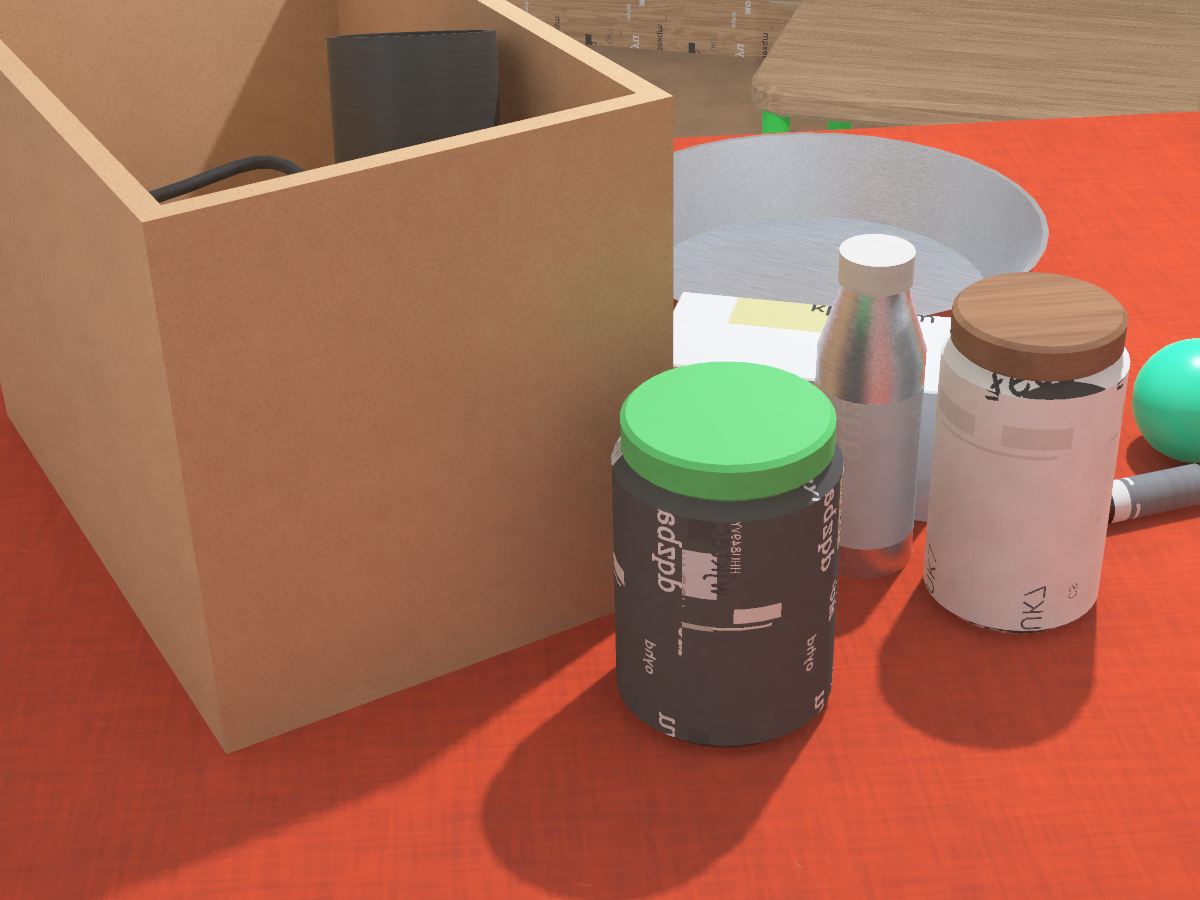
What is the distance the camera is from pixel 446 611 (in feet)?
2.472

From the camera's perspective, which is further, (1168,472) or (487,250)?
(1168,472)

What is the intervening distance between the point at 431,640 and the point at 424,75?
0.718 ft

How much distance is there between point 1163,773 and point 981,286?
0.648 feet

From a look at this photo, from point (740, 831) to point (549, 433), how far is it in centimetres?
16.7

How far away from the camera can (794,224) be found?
1.112 metres

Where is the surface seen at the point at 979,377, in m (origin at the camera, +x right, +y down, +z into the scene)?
(0.144, -0.027, 0.729)

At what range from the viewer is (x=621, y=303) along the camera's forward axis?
2.393 ft

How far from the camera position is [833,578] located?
0.710 metres

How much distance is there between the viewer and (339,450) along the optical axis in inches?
27.29

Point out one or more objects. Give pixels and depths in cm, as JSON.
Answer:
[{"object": "bottle", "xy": [875, 401], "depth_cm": 77.2}]

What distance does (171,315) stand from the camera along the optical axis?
63.4cm

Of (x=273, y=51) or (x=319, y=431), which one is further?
(x=273, y=51)

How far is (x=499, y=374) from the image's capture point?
715mm

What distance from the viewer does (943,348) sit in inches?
29.63

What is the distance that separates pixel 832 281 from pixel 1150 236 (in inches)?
7.71

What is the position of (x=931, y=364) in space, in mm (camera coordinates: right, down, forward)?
(144, -37, 839)

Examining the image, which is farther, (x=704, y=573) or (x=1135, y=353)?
(x=1135, y=353)
